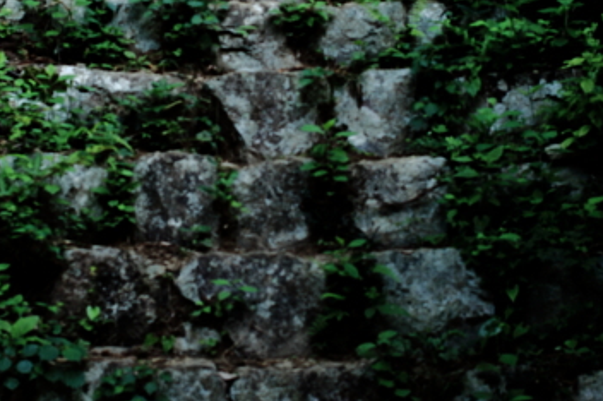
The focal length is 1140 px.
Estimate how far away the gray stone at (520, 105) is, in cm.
483.6
